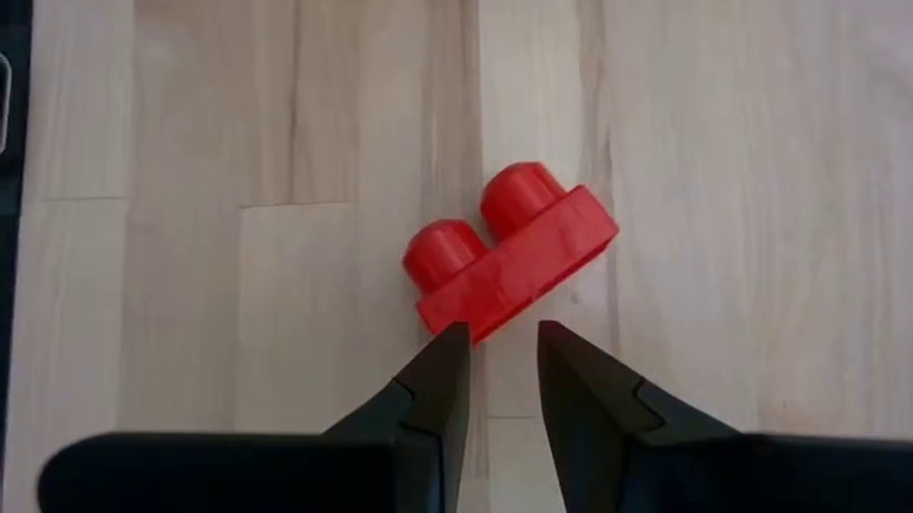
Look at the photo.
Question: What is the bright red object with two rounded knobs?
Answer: A toy building brick

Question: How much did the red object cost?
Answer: I can't tell its price from the photo.

Question: What horizontal-and-vertical displacement aligns the gripper with the red two-stud brick at x=511, y=247?
Answer: Right: 0.5 cm and up: 1.1 cm

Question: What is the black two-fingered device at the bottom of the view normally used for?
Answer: Gripping and picking things up

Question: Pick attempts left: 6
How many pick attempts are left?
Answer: There are 6 pick attempts left.

Question: In the direction the gripper is pointing, how far off is the red two-stud brick at x=511, y=247?
Answer: 3.5 cm

